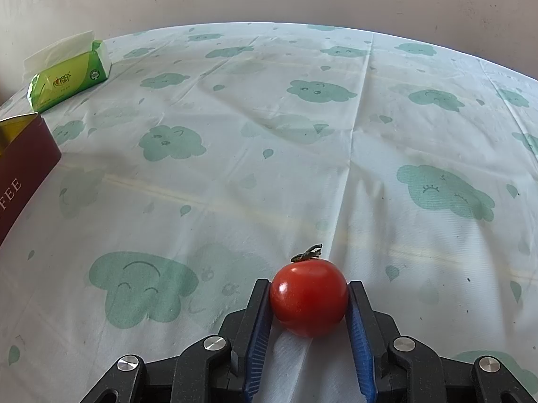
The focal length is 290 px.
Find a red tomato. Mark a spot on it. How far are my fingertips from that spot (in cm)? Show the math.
Where the fingertips would meet: pixel (309, 293), depth ≈ 12.9 cm
Red tomato: pixel (309, 291), depth ≈ 10.2 cm
Ahead = object depth - fingertip depth = 10.2 - 12.9 = -2.7 cm
Right of the fingertips ≈ 0.0 cm
Down from the fingertips ≈ -0.9 cm
Total distance = √(ahead² + right² + down²) = √((-2.7)² + 0.0² + (-0.9)²) = 2.8 cm
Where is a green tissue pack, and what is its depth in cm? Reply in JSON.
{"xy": [97, 63], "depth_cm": 28.8}
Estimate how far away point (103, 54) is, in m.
0.305
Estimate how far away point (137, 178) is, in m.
0.178
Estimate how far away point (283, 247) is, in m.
0.145
